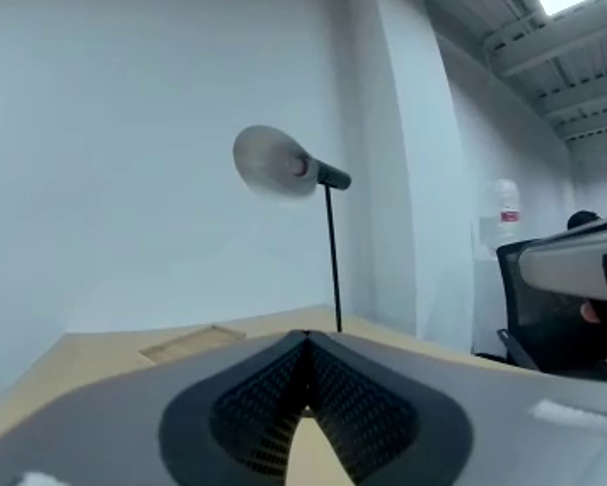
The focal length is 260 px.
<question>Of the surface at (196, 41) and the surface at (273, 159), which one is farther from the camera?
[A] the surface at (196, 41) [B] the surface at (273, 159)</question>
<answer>A</answer>
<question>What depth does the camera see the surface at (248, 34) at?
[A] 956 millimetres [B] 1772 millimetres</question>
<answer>A</answer>
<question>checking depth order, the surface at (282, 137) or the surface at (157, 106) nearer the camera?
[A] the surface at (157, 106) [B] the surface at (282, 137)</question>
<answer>B</answer>
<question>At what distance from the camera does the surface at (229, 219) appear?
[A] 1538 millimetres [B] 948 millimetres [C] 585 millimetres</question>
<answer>B</answer>
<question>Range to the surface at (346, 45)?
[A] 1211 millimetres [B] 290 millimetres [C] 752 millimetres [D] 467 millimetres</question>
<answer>A</answer>
